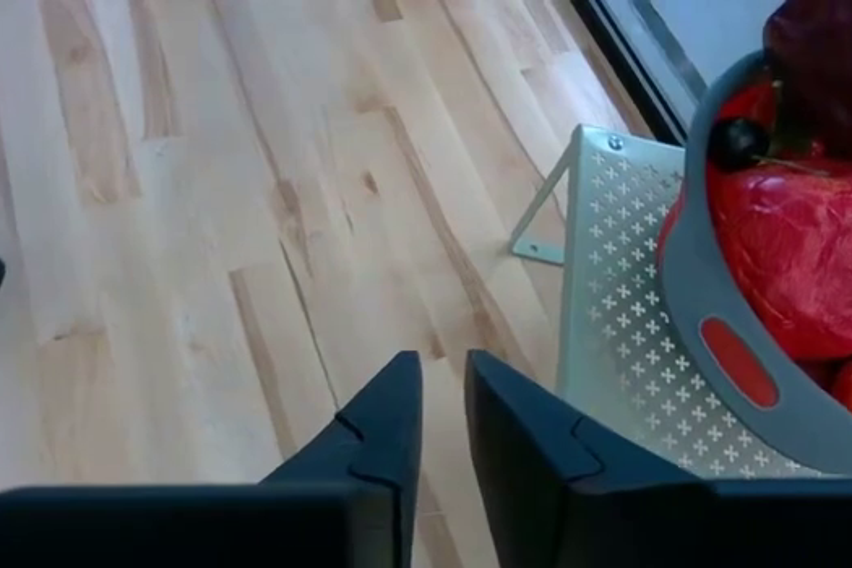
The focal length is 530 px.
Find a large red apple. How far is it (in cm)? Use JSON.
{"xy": [812, 236], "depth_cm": 17.7}
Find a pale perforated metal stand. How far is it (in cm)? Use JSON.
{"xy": [609, 309], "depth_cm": 26.9}
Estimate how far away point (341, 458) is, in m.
0.06
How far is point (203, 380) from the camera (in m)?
0.36
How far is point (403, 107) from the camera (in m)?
0.47
